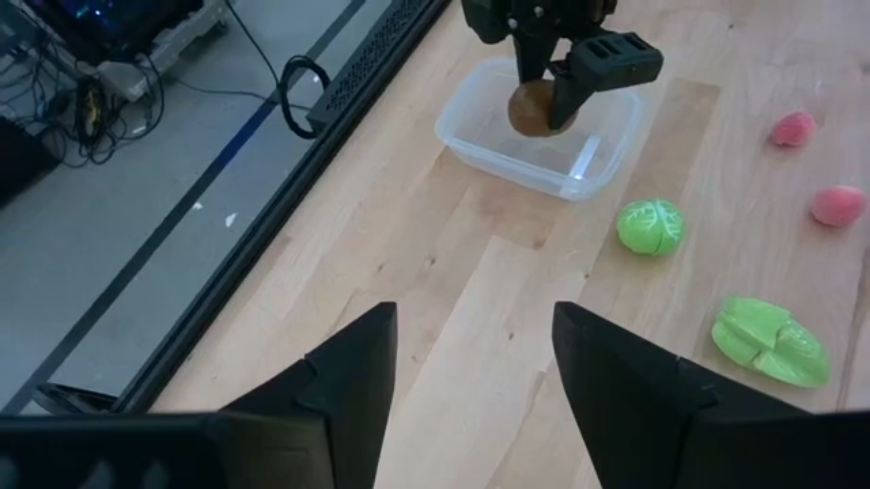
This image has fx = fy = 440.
**In order to align with the brown kiwi located at [530, 103], should the arm translate left or right?**
Right, that's it.

**Does the light green leafy vegetable located at [759, 337] lie left or right of the jaws?**
Right, no doubt.

**Depth of the brown kiwi located at [530, 103] from the viewer? (in centimeters)**
It's roughly 38.4 cm from the lens.

**Quick check: fingertips to the light green leafy vegetable located at [759, 337], along the approach axis, how far? (in centimeters)**
16.1 cm ahead.

